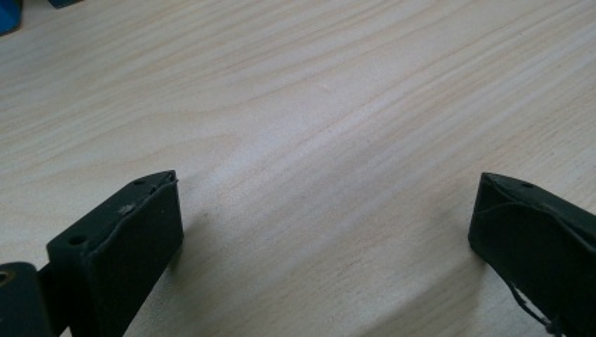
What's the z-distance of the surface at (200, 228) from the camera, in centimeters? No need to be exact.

10 centimetres.

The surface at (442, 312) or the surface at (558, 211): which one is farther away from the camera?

The surface at (442, 312).

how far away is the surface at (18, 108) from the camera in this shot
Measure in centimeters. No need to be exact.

12 centimetres.

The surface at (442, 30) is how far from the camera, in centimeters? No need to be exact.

14 centimetres.

